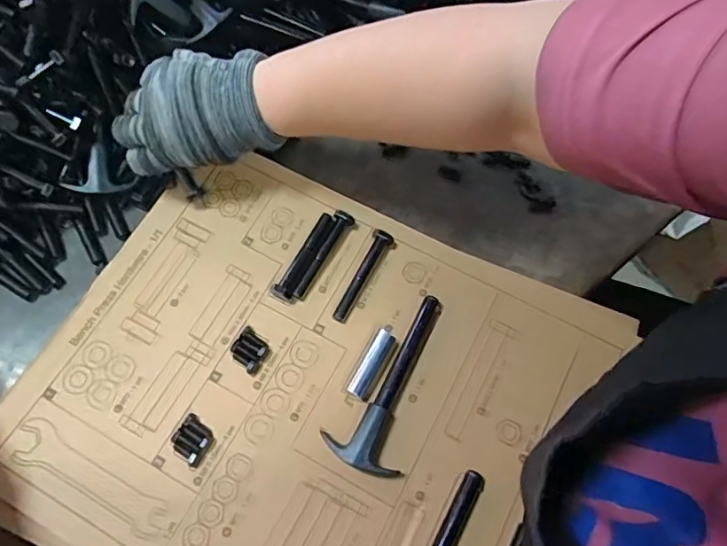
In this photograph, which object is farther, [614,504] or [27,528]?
[27,528]

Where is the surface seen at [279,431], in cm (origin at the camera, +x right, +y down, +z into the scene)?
(-5.8, 10.9, 36.8)

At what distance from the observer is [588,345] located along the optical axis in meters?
0.387

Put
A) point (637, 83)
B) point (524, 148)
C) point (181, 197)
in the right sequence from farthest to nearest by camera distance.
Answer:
point (181, 197) → point (524, 148) → point (637, 83)

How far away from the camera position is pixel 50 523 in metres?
0.341

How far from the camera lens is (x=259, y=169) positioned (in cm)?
43.8

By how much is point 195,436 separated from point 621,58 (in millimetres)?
328

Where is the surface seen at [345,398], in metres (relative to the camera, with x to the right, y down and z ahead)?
(-0.013, 0.088, 0.376)

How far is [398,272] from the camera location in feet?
1.347

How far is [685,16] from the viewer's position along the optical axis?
0.729ft

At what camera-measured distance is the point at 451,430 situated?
1.213 feet

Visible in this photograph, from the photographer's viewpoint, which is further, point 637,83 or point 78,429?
point 78,429

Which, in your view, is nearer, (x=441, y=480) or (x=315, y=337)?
(x=441, y=480)

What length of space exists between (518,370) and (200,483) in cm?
23.2

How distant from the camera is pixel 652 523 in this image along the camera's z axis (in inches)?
9.02

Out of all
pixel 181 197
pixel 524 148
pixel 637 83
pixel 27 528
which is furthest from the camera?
pixel 181 197

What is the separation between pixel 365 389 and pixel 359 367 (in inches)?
0.64

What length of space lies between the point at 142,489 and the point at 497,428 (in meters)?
0.241

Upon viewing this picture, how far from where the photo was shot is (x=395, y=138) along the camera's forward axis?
1.109 ft

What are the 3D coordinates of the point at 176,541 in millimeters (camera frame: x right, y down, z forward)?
(-118, 170, 340)

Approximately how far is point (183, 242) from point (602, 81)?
313 mm

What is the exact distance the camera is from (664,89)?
22.4 cm

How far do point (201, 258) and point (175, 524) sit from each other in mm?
186
